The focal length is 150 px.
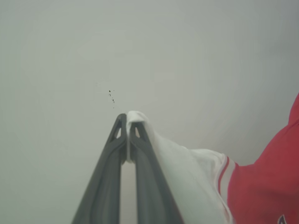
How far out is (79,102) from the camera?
0.36 m

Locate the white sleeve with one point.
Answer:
(178, 168)

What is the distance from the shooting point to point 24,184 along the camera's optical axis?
32.6 cm

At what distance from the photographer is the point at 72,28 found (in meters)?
0.39

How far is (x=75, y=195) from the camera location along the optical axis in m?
0.36

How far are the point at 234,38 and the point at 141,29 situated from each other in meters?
0.32

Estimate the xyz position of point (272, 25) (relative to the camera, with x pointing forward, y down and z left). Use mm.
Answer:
(611, -343, -486)

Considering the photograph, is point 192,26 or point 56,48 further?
point 192,26

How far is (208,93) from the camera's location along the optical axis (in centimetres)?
46.9

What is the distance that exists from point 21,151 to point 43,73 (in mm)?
200

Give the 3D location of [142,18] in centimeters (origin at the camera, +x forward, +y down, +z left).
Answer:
(45.6, -28.8, 2.2)

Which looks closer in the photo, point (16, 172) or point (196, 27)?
point (16, 172)

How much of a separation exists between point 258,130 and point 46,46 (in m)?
0.68

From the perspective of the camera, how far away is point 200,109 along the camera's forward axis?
0.46 m

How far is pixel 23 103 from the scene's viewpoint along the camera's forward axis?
0.34m

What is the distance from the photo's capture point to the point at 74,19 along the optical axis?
39.4cm

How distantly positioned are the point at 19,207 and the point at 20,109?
0.767 feet

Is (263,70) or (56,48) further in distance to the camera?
(263,70)
